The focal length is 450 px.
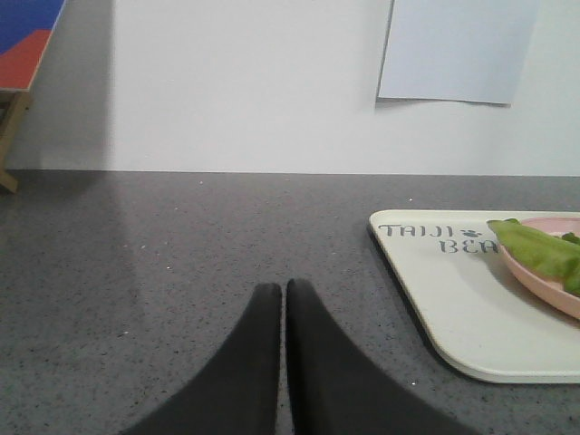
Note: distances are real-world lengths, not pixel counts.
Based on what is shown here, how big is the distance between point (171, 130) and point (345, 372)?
2.038 feet

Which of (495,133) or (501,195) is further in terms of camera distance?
(495,133)

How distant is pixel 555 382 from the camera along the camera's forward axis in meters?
0.27

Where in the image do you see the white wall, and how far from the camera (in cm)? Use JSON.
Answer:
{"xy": [246, 81], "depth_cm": 63.9}

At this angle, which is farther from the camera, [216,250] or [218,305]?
[216,250]

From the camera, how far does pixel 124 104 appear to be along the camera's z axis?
0.64 meters

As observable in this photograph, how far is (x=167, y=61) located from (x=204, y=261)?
13.34 inches

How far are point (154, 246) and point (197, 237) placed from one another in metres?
0.04

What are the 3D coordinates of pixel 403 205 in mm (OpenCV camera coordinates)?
(161, 11, 570)

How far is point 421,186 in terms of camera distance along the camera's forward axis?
2.117ft

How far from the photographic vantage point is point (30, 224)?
477 mm

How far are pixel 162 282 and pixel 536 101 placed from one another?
604 millimetres

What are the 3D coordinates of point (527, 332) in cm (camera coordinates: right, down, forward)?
(17.7, 9.6, 31.8)

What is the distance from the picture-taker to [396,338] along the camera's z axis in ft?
1.02

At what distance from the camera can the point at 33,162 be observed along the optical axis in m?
0.66

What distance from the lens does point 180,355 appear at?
287 mm

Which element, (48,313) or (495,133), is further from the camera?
(495,133)

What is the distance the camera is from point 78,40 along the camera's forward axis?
0.61 meters
